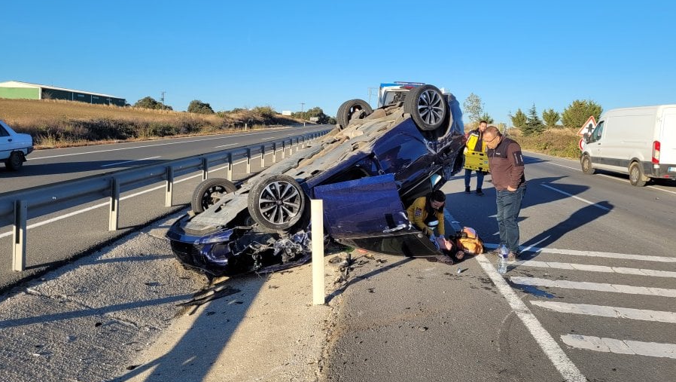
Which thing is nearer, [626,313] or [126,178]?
[626,313]

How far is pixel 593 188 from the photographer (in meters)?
15.4

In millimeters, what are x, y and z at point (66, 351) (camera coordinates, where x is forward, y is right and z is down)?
(4012, -2140, 1264)

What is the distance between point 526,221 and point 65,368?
26.6 ft

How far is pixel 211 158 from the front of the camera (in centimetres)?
1255

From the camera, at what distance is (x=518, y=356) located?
3.90 meters

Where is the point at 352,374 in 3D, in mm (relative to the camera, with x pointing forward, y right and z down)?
(3601, 104, 1295)

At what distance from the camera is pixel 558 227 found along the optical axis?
9129mm

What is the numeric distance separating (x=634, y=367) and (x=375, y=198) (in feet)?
9.91

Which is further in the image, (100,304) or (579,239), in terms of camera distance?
(579,239)

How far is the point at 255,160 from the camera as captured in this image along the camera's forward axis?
2196 cm

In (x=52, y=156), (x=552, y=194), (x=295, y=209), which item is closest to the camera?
(x=295, y=209)

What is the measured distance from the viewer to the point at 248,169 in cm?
1618

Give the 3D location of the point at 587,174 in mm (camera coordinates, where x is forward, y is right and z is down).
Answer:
(20153, 9800, -650)

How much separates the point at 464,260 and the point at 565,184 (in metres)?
11.3

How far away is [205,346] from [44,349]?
48.3 inches

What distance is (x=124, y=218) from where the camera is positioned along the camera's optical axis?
8395 millimetres

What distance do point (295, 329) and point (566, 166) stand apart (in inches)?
945

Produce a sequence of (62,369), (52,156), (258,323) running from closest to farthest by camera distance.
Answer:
(62,369) < (258,323) < (52,156)

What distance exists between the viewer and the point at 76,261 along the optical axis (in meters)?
5.86

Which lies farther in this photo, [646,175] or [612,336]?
[646,175]

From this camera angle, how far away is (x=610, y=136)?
18045 millimetres

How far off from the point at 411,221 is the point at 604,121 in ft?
48.5
